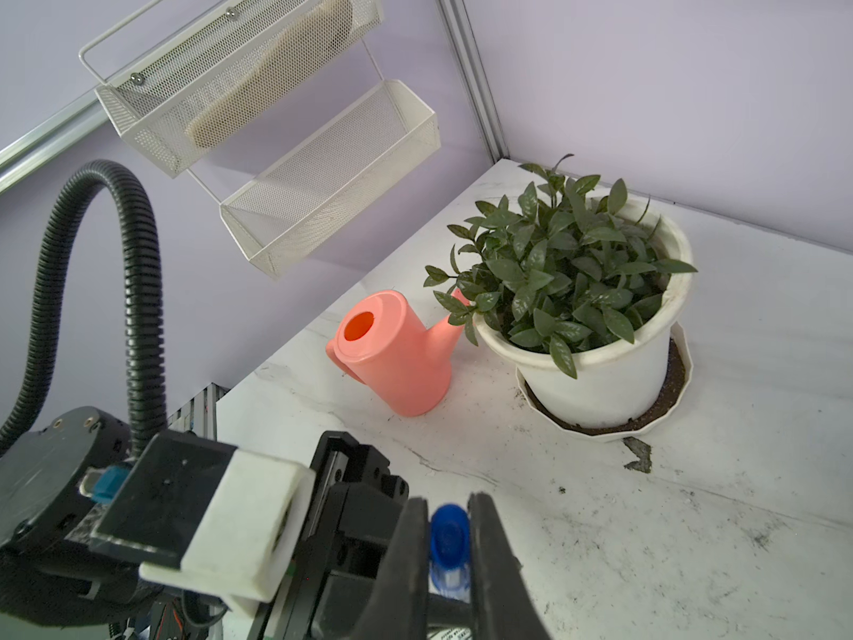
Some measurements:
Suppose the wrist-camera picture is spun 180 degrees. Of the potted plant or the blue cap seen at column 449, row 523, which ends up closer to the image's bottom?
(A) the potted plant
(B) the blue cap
(A)
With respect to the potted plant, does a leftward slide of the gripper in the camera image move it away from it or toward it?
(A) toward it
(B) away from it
(B)
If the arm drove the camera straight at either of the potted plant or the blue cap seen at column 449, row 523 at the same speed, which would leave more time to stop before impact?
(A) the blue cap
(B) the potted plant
(B)
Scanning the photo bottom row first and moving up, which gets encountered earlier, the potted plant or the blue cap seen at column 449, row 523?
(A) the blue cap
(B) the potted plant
(A)
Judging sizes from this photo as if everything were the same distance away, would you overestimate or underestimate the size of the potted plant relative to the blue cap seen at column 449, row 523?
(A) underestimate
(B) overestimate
(A)
